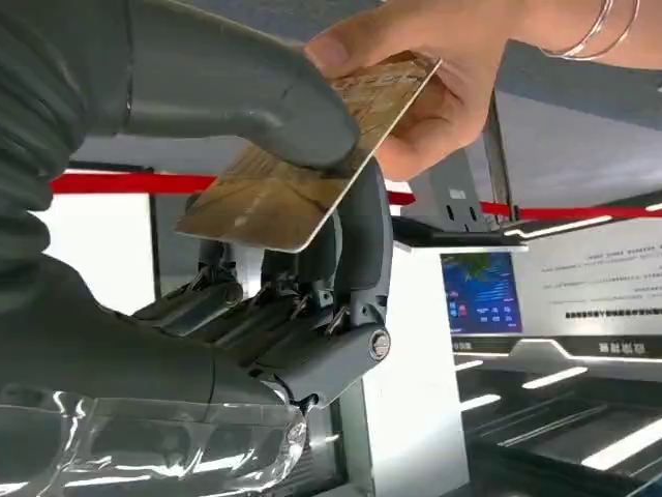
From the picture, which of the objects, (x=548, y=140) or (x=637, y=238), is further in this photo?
(x=637, y=238)

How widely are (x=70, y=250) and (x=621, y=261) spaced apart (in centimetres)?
630.1

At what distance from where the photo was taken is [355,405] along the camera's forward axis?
337.3 centimetres

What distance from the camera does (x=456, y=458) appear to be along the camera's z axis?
3610 mm

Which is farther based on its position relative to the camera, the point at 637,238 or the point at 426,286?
the point at 637,238

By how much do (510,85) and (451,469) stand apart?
2926mm

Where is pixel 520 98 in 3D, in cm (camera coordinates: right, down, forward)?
(112.9, -88.8, 260.5)

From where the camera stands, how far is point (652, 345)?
5.463 meters

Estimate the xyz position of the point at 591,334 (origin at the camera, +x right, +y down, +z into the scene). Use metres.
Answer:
(3.684, 1.224, 6.130)

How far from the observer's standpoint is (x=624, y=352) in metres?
5.731

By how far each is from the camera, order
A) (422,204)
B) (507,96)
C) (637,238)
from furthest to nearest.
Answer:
(637,238) > (507,96) > (422,204)

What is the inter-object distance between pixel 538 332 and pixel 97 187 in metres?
7.059

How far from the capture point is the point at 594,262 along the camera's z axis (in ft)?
20.122

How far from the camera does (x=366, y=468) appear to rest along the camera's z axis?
327.9 cm

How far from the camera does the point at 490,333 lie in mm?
7503

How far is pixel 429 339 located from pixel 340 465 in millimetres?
1241

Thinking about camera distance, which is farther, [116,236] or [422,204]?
[116,236]

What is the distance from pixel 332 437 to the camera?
3.612 metres

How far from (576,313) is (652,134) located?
3608 mm

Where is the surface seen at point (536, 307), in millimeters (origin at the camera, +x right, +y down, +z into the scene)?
(3224, 917, 6856)

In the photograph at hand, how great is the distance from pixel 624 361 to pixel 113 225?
20.367 ft

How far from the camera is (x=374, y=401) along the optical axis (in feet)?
10.733

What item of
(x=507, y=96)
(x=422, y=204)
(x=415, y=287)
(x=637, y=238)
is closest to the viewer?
(x=422, y=204)
